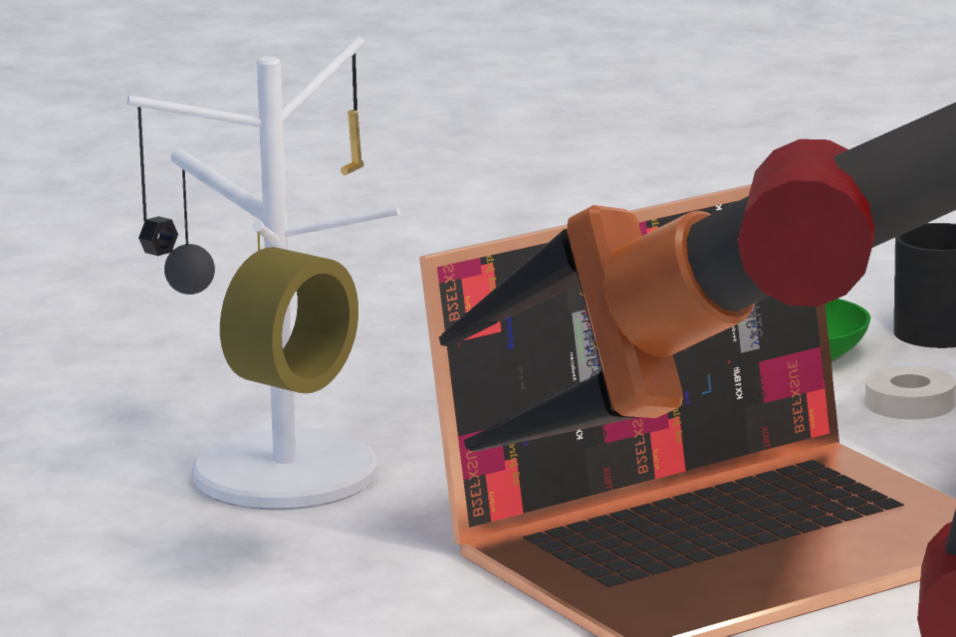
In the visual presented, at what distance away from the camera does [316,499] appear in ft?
9.360

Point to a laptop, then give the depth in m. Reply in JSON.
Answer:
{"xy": [675, 486], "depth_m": 2.849}

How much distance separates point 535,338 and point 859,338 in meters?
0.436

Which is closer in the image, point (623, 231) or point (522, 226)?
point (623, 231)

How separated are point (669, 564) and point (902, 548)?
169 mm

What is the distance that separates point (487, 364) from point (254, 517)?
226 mm

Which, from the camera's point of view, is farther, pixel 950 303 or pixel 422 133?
pixel 422 133

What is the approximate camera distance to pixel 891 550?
2.723 m

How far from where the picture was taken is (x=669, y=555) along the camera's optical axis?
107.12 inches

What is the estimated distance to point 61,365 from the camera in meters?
3.164

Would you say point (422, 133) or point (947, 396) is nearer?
point (947, 396)

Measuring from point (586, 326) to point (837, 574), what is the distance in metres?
0.271

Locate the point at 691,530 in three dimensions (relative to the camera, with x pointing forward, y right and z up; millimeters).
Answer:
(2766, 155, -154)

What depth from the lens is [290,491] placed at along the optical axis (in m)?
2.851

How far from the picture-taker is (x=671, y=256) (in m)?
2.250

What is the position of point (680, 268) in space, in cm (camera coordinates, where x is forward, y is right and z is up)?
(224.5, 12.0, 3.0)

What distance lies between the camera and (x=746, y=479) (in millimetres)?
2857

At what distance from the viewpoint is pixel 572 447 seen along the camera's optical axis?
280.0 centimetres
